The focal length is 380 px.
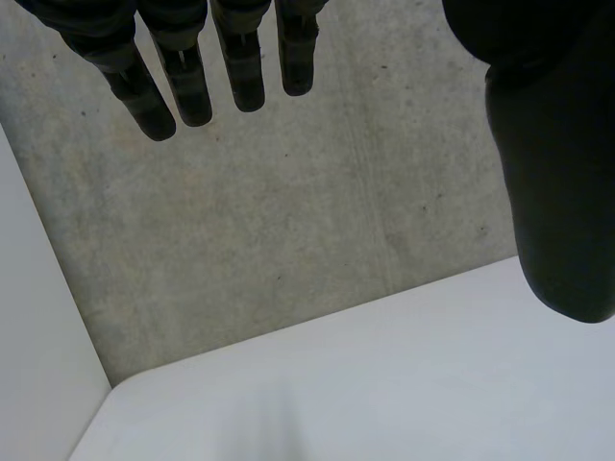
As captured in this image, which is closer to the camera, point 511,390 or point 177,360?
point 511,390

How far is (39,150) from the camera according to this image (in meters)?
0.619

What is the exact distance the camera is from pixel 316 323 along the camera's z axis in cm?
72.4

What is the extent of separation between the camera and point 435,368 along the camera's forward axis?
52.2 cm

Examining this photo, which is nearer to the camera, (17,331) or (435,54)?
(17,331)

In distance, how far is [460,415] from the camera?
0.438 m

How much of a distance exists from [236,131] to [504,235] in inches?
22.58

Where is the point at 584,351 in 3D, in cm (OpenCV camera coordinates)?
(36.2, 15.5, 48.9)

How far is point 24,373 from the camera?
49.7 centimetres

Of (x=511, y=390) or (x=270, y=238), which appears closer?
(x=511, y=390)

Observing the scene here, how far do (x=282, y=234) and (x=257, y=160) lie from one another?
14.3 cm

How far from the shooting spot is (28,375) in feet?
1.653

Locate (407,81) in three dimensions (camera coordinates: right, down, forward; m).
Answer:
(0.182, -0.280, 0.688)

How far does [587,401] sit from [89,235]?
0.756 meters

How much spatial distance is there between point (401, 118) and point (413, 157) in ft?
0.253

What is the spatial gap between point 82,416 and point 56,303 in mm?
181

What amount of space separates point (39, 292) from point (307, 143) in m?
0.495

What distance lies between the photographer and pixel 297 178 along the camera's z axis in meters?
0.690

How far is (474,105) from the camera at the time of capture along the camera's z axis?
0.715m

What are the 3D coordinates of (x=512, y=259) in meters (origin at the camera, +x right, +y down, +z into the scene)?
(0.418, 0.054, 0.768)

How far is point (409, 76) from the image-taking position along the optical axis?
27.05 inches
